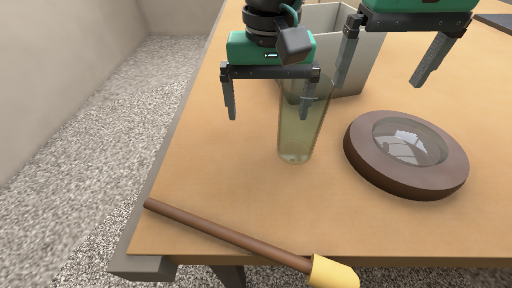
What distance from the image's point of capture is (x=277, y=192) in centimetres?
33.8

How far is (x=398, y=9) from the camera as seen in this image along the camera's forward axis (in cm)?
22.4

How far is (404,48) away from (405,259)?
72.8 centimetres

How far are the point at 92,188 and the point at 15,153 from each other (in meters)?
0.566

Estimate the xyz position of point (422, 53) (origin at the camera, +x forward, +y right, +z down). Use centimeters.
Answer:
(68.4, 56.1, -30.5)

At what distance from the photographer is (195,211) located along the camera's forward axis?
12.50 inches

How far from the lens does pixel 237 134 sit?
17.00 inches

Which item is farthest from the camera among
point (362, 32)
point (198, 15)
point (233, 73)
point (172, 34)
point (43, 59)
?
point (172, 34)

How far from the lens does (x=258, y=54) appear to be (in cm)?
25.2

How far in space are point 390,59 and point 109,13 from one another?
2.541m

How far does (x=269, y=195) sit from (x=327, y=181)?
0.344 feet

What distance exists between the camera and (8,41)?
120.2 centimetres

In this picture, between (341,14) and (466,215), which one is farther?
(341,14)

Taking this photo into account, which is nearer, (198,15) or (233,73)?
(233,73)

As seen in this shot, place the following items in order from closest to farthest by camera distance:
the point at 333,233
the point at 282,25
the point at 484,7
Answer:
the point at 282,25, the point at 333,233, the point at 484,7

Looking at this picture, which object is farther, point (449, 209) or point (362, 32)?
point (362, 32)

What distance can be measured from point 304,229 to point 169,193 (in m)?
0.224

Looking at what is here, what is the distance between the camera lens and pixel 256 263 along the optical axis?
0.308 m

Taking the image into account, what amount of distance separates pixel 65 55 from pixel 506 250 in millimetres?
2359

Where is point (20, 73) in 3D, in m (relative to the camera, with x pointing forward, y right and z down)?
(1.263, -1.465, -0.439)

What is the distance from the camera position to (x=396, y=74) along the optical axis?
593 millimetres

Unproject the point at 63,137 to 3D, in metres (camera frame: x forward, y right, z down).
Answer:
(1.449, -1.375, -0.046)

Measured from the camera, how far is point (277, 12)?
0.213 metres
